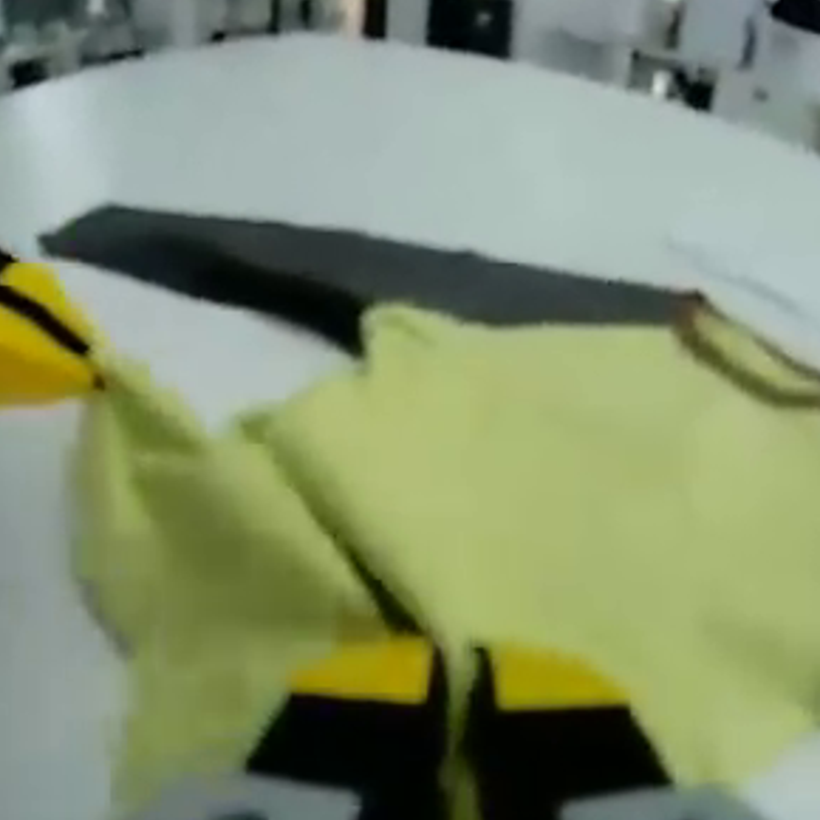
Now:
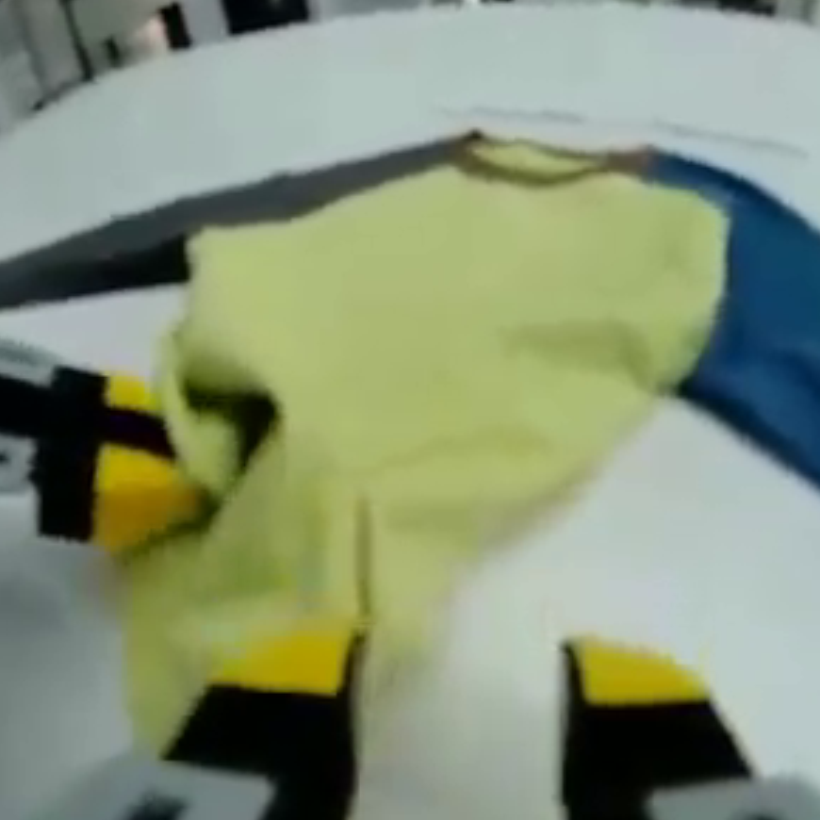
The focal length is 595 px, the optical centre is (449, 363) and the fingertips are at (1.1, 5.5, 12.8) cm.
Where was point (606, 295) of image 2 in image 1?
[814, 597]
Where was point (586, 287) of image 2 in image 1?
[795, 576]
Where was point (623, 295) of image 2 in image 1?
out of view
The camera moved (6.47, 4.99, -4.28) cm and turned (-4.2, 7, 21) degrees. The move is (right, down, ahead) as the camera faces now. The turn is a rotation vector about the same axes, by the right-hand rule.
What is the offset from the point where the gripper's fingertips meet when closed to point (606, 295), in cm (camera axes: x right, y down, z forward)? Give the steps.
In image 1: (814, 597)
Lens distortion: too large to triangulate
Depth ≈ 24.0 cm
Right of the camera ≈ 6.5 cm
Down from the camera ≈ -2.8 cm
From the fingertips = (right, down, depth) - fingertips = (6.5, -2.8, 24.0) - (1.1, 5.5, 12.8) = (5.4, -8.3, 11.2) cm
Would closing now pinch that exact spot? no
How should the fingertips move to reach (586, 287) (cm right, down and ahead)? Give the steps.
In image 1: (795, 576)
Lens distortion: too large to triangulate
Depth ≈ 24.8 cm
Right of the camera ≈ 5.8 cm
Down from the camera ≈ -3.3 cm
From the fingertips = (right, down, depth) - fingertips = (5.8, -3.3, 24.8) - (1.1, 5.5, 12.8) = (4.7, -8.8, 12.0) cm
Would closing now pinch that exact spot? no
